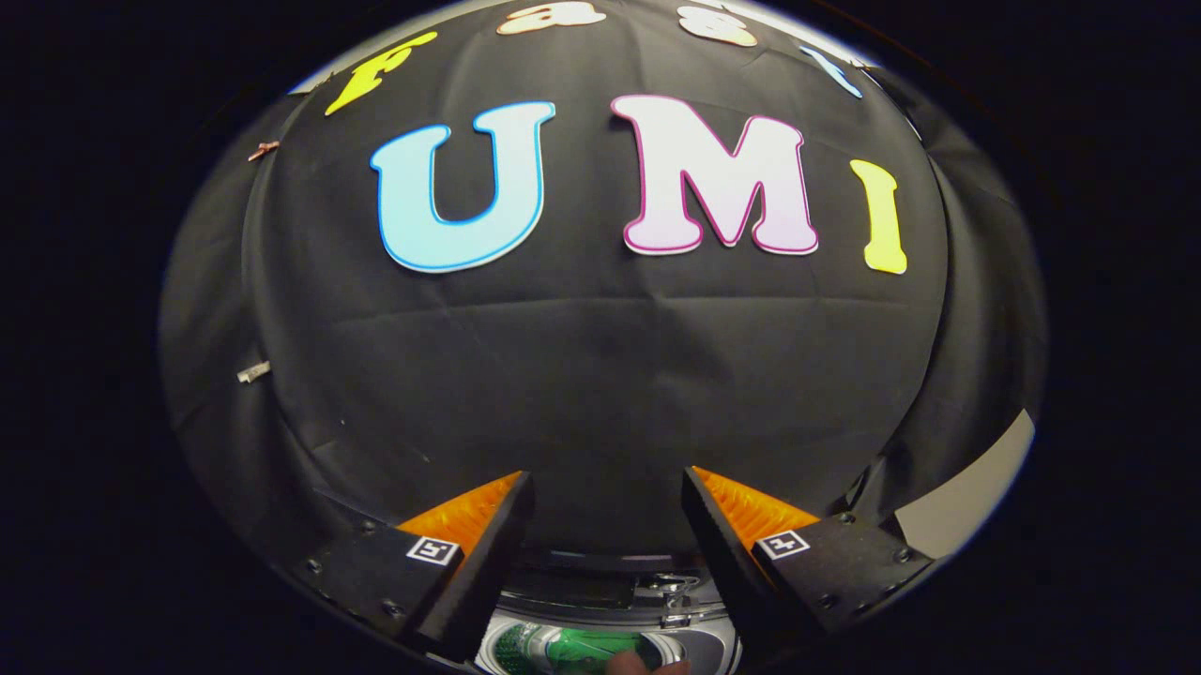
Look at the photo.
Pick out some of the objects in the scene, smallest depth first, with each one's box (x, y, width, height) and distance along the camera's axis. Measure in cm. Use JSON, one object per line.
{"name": "pink letter M", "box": [611, 95, 206, 160], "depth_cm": 35.6}
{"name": "blue letter U", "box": [371, 101, 184, 172], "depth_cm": 37.3}

